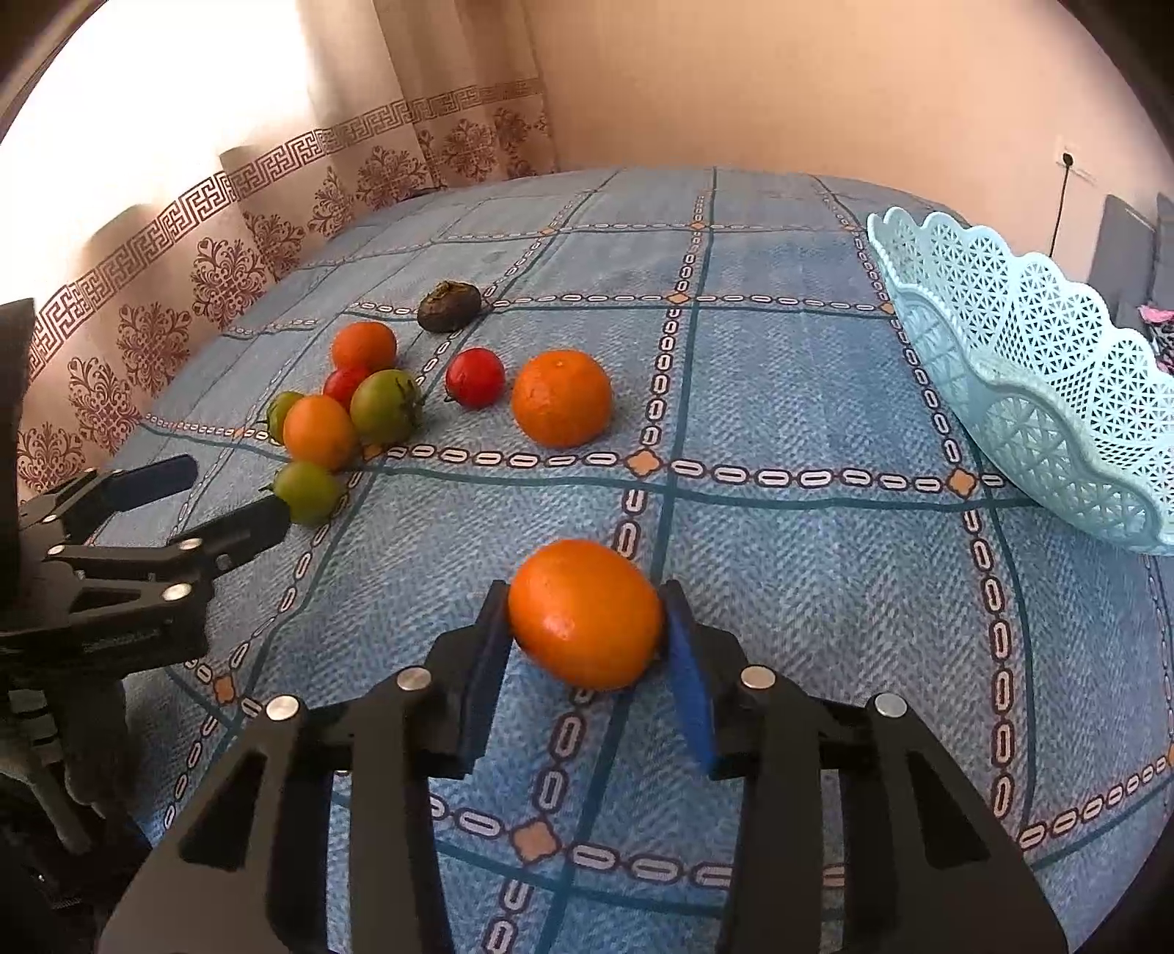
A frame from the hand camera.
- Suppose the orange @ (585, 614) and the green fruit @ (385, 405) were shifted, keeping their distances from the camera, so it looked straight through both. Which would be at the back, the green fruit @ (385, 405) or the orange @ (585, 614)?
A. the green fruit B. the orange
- A
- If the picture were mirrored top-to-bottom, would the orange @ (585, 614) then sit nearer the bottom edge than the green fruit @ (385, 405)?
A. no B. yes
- A
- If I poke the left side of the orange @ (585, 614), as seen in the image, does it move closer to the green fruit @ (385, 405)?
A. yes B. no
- B
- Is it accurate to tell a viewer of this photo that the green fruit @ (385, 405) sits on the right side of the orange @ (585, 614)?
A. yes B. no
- B
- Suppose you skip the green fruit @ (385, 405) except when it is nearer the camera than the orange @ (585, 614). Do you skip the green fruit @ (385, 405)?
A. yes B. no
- A
